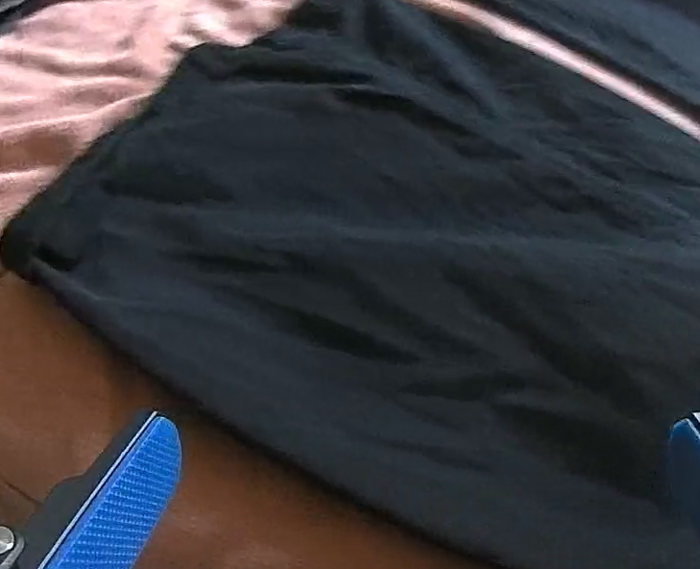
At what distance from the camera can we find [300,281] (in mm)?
168

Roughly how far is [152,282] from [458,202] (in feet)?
0.356

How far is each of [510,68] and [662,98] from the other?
0.349 feet

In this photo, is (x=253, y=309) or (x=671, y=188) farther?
(x=671, y=188)

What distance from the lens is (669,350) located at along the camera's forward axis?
0.572 feet

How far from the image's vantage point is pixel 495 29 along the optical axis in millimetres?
300

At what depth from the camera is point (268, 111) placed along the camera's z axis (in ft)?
0.694

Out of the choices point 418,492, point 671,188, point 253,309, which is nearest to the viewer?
point 418,492

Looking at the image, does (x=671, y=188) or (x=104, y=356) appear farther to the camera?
(x=671, y=188)

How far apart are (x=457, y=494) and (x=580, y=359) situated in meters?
0.061

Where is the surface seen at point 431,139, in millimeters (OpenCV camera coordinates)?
(31, -56, 224)

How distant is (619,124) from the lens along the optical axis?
25.4 centimetres

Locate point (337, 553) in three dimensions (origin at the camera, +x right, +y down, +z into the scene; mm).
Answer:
(-4, 65, 134)

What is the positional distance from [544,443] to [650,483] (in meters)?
0.035

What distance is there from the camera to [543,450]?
0.481 feet

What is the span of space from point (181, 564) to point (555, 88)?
0.831 ft

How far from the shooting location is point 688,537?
0.134m

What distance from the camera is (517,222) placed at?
0.204 m

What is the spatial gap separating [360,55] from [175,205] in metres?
0.123

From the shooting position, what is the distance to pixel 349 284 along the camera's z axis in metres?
0.170

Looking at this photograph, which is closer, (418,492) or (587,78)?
(418,492)

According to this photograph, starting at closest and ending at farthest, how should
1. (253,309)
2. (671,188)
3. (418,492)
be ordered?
(418,492)
(253,309)
(671,188)

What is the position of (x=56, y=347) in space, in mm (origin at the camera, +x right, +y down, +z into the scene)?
(-85, 19, 155)
